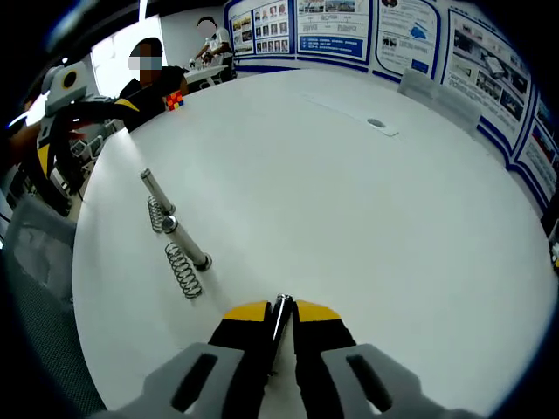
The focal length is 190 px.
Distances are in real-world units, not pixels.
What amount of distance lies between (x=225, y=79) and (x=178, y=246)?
253.1 cm

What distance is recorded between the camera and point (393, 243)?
5.71 inches

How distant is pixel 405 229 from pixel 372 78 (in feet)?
7.22

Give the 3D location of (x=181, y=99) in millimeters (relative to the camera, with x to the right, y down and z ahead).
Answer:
(-332, -383, 446)

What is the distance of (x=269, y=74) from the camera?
26.49 inches

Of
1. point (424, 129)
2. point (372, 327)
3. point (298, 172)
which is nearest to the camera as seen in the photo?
point (372, 327)

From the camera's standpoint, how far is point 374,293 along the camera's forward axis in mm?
120

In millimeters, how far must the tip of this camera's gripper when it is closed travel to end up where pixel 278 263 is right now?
30

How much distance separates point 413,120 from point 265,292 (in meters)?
0.54

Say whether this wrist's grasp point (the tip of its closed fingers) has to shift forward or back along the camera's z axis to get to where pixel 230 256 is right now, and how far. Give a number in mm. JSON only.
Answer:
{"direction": "forward", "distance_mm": 19}

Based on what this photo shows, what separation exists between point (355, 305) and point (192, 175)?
22.9cm

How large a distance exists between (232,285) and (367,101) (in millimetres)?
543

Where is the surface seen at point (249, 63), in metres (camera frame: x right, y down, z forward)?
(-0.681, -3.126, 2.767)

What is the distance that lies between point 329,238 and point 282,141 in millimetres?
164

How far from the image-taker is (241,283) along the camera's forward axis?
131mm

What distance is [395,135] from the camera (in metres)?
0.28

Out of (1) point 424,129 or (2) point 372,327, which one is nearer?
(2) point 372,327

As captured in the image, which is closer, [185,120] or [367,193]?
[367,193]

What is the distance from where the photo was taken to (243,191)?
190 mm

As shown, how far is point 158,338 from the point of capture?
0.319 ft

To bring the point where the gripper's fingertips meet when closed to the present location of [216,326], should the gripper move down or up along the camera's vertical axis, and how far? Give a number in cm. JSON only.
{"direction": "down", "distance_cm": 1.8}

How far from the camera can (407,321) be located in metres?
0.10

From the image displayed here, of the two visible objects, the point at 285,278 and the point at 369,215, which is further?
the point at 369,215

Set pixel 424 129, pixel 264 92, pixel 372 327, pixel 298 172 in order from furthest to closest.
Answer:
pixel 264 92 > pixel 424 129 > pixel 298 172 > pixel 372 327

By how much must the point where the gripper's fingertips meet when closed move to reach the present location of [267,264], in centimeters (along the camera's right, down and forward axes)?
(-1.6, -2.4, 1.5)

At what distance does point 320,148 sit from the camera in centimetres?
23.7

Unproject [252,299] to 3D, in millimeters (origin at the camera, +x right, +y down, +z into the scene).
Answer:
(-22, 61, 123)
